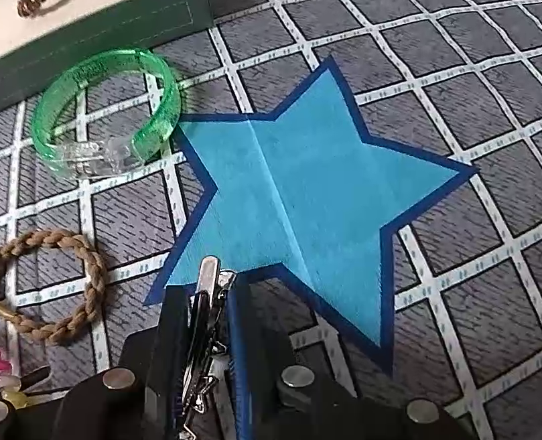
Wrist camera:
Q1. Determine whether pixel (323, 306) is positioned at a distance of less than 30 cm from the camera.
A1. yes

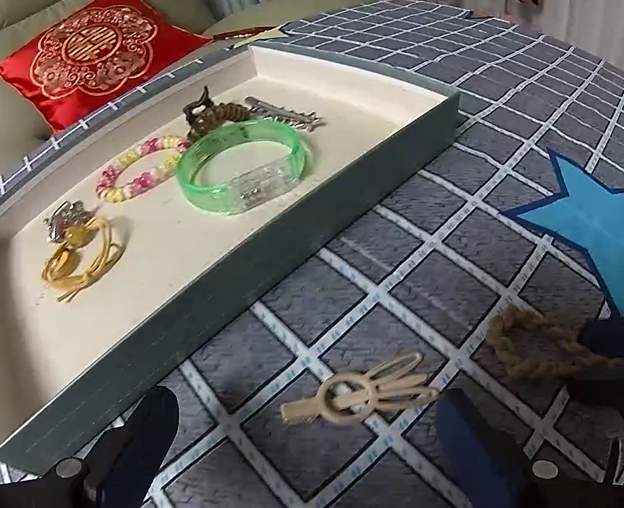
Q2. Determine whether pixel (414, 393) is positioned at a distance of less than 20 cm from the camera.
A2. yes

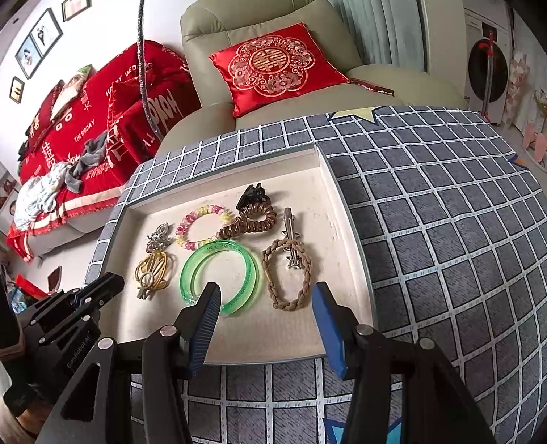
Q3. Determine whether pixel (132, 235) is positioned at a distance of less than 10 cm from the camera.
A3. no

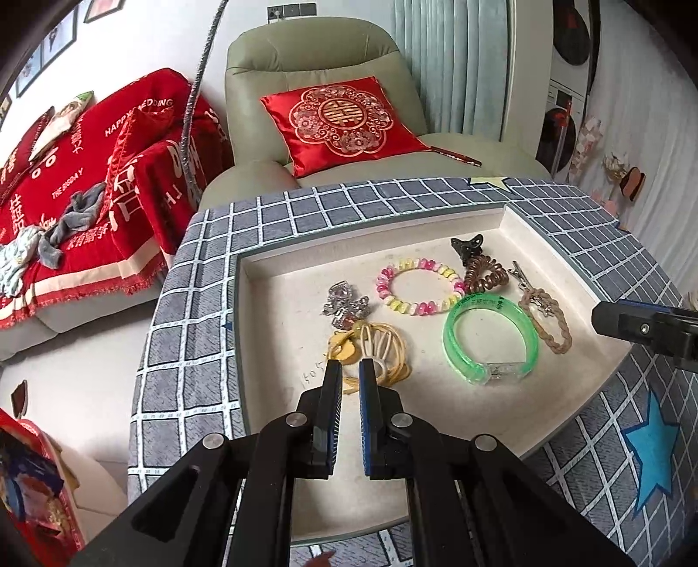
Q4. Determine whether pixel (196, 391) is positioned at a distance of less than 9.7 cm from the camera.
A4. no

